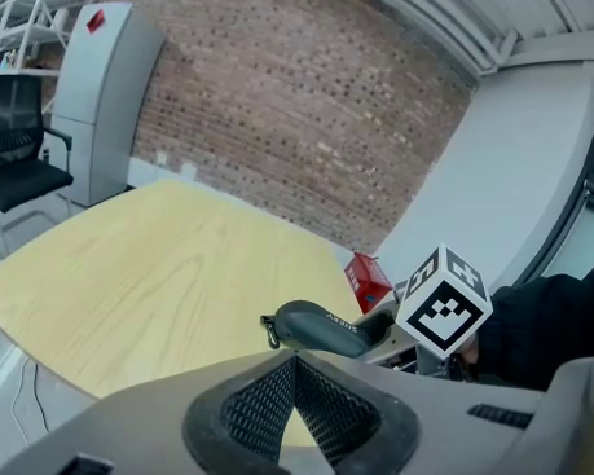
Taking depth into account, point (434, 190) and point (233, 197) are 5.9 feet apart.
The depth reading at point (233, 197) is 5.6 feet.
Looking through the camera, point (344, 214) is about 6.0 feet away.
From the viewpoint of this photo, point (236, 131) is 4.8 feet away.
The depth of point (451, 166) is 4.7 feet.
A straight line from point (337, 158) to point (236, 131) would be 2.8 feet long.
